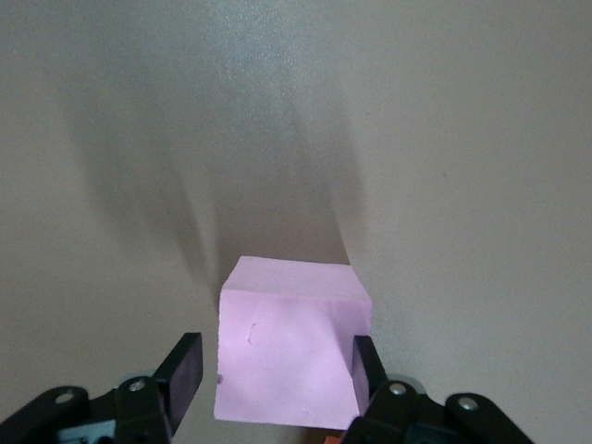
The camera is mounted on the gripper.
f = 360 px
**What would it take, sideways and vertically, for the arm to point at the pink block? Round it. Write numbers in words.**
Right by one centimetre, up by three centimetres

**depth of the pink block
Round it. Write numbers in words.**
Fifteen centimetres

